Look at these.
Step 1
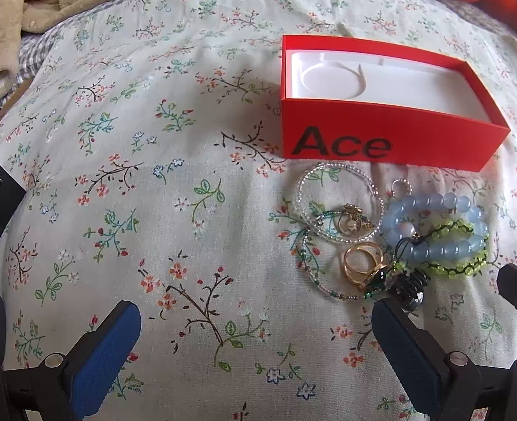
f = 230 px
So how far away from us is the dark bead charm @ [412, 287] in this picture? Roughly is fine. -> I'd say 14 cm.
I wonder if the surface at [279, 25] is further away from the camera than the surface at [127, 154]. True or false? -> True
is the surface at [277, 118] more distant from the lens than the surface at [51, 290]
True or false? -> True
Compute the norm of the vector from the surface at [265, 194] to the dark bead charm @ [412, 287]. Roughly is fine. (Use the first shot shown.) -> Around 11 cm.
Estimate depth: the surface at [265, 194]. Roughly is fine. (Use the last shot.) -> It's about 18 cm away.
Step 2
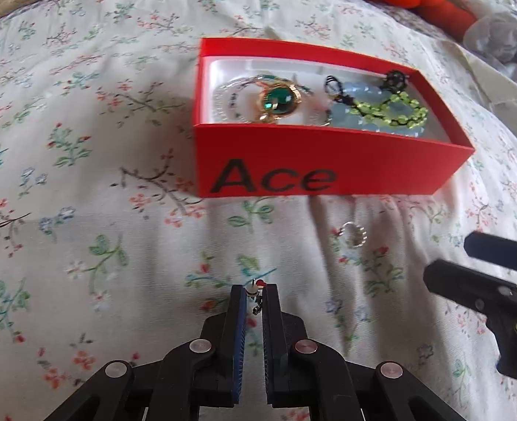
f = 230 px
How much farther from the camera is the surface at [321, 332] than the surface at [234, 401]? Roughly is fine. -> Approximately 6 cm.
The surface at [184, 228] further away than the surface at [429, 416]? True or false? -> True
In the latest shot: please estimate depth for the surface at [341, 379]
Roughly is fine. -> Depth: 6 cm.
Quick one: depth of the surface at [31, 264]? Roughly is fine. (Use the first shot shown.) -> Looks like 16 cm.
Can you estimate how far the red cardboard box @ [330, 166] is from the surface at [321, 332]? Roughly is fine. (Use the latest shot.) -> About 9 cm apart.
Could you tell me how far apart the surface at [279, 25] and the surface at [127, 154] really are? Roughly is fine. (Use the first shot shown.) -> Somewhere around 30 cm.
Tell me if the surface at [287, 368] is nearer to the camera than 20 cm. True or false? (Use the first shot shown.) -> True
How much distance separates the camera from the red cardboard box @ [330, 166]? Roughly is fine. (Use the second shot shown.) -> Around 14 cm.
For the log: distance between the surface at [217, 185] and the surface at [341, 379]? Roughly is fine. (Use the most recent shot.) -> It's about 12 cm.
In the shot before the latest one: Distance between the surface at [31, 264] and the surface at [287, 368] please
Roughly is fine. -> Estimated: 21 cm.
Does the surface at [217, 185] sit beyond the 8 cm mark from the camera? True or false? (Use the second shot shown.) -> True
